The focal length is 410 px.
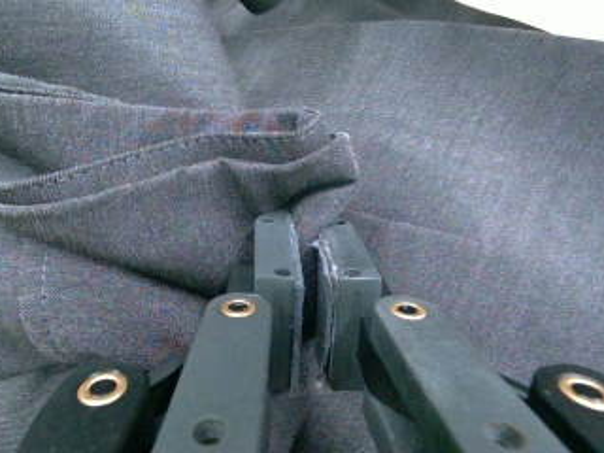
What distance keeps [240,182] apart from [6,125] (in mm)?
64

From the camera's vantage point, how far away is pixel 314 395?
94 mm

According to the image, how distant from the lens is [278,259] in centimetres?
8.4

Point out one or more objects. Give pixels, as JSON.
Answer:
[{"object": "garment", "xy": [478, 142]}]

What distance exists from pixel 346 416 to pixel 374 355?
2.6cm

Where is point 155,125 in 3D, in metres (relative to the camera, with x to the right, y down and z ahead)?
(-0.038, -0.026, 0.103)

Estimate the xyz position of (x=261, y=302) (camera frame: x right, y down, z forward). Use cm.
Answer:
(-0.7, 1.3, 7.2)

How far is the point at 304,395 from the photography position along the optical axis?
93 millimetres

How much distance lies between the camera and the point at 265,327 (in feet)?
0.220

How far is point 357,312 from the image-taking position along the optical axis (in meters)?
0.081

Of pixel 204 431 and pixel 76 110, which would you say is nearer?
pixel 204 431

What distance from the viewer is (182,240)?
97mm

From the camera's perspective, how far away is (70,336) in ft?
0.285

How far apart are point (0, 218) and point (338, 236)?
0.079 metres

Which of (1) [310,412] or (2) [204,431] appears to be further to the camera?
(1) [310,412]

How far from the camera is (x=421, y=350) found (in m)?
0.066

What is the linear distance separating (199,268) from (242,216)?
0.018 meters

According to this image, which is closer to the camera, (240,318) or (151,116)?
(240,318)
